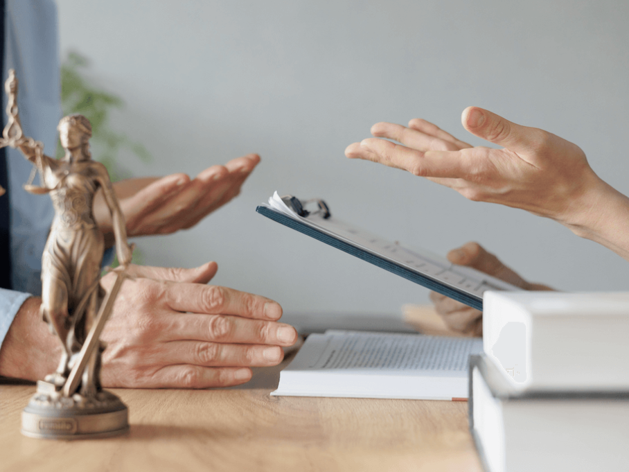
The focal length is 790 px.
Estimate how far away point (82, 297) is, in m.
0.481
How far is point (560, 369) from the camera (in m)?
0.417
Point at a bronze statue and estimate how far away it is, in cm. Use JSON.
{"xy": [70, 277], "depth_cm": 47.8}
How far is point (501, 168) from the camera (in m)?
0.660
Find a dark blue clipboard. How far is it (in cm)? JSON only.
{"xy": [373, 258], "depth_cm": 60.2}
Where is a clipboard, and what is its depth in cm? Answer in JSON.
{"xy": [384, 251], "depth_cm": 62.4}
